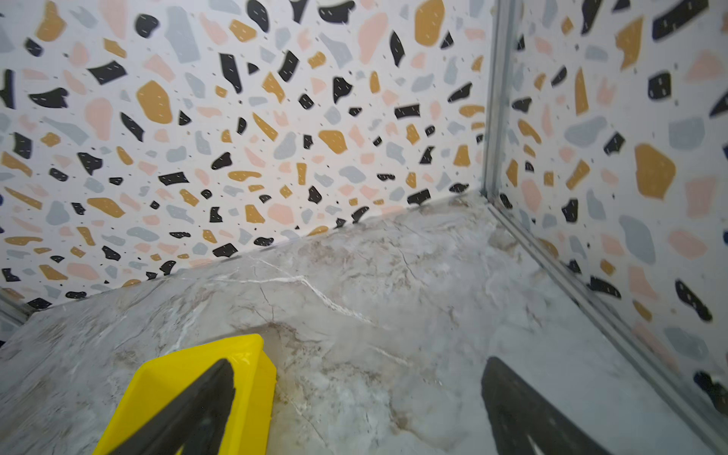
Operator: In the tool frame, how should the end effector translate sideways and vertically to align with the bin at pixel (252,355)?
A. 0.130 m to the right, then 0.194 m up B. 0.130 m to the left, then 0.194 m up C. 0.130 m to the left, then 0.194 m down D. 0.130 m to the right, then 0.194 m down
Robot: C
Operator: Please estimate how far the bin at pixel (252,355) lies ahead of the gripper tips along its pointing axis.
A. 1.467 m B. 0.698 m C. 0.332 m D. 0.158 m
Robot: D
